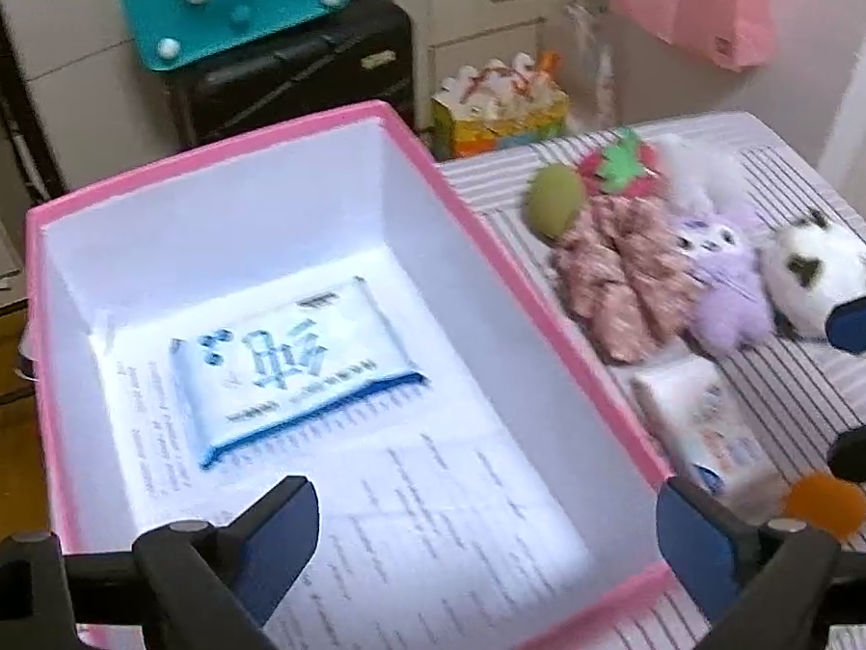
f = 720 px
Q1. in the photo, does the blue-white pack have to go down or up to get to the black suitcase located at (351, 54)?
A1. up

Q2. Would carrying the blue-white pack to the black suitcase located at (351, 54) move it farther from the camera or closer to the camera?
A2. farther

